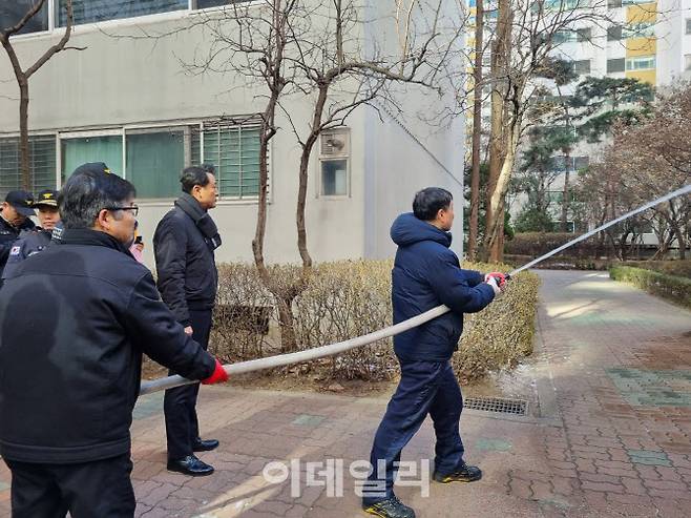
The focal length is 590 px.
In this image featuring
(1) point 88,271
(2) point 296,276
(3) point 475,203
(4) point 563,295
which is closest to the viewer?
(1) point 88,271

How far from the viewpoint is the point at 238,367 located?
2619 mm

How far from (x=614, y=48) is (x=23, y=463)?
59.1m

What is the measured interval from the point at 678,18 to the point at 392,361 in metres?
48.9

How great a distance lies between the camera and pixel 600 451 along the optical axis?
4.33 meters

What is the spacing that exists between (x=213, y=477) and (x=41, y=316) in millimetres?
2284

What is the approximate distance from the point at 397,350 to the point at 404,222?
2.42 ft

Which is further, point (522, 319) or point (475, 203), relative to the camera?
point (475, 203)

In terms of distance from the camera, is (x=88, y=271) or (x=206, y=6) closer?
(x=88, y=271)

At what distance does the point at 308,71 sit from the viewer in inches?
260

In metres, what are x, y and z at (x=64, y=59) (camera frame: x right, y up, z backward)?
(-4.40, 3.12, -9.28)

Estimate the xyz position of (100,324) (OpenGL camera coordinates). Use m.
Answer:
(-0.79, -0.21, -1.90)

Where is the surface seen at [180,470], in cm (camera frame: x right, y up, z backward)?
(-108, -138, -386)

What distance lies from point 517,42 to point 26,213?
742 centimetres

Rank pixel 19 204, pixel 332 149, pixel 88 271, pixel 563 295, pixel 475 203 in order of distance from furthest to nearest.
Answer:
1. pixel 563 295
2. pixel 475 203
3. pixel 332 149
4. pixel 19 204
5. pixel 88 271

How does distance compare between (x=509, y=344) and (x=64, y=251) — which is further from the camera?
(x=509, y=344)

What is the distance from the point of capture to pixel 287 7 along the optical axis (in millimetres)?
6598

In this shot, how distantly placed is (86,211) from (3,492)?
8.33 feet

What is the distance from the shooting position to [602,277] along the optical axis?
85.8 feet

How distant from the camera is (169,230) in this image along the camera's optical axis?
12.1ft

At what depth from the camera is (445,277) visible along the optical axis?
10.5ft

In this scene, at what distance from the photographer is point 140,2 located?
29.7 feet

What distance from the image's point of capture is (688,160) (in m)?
11.2
